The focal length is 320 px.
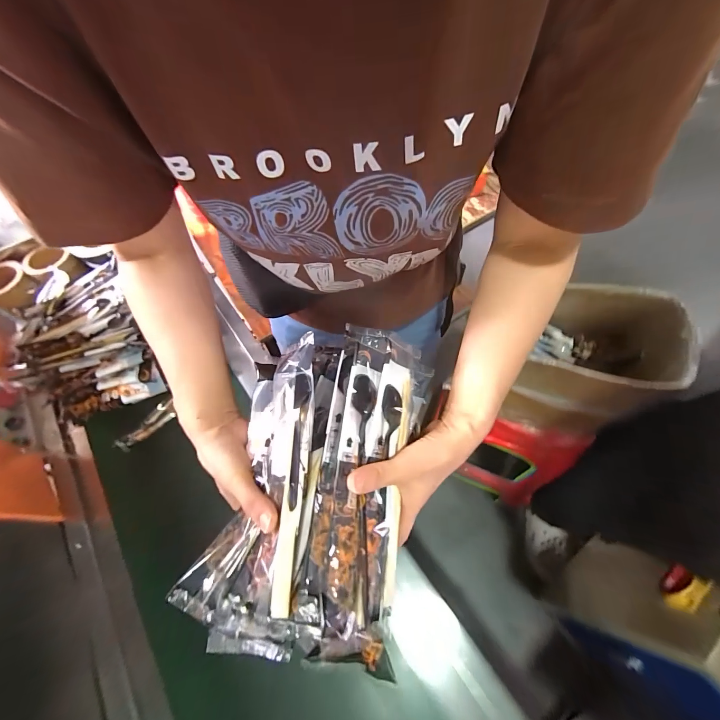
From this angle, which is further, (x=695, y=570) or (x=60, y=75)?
(x=695, y=570)

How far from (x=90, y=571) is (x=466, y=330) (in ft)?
2.268

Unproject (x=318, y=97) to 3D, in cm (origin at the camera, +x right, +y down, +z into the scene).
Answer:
(-2.2, -13.9, 16.7)

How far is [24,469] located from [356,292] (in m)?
0.655

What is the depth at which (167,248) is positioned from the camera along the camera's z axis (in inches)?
13.23

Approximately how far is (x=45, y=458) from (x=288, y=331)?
0.530 metres

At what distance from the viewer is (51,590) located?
47.1 cm

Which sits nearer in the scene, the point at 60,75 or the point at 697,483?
the point at 60,75

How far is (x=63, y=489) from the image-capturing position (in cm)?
57.8

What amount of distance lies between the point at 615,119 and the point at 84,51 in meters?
0.279

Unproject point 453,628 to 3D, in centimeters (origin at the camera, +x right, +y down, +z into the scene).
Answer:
(13.3, 38.3, 45.0)

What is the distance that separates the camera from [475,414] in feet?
0.954

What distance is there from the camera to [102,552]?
1.728ft

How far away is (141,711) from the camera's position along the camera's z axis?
42.9 cm

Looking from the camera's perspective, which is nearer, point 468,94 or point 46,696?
point 468,94

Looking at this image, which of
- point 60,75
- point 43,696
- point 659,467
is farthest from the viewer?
point 659,467

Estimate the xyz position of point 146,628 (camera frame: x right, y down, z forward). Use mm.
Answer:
(-320, 403, 474)

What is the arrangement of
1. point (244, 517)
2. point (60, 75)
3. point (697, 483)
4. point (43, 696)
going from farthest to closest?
point (697, 483)
point (43, 696)
point (244, 517)
point (60, 75)

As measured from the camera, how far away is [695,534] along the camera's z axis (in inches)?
21.64

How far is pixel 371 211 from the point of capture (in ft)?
0.723

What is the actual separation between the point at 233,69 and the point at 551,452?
84.6 cm

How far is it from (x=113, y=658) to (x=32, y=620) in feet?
0.390

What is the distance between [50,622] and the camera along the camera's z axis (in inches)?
17.66
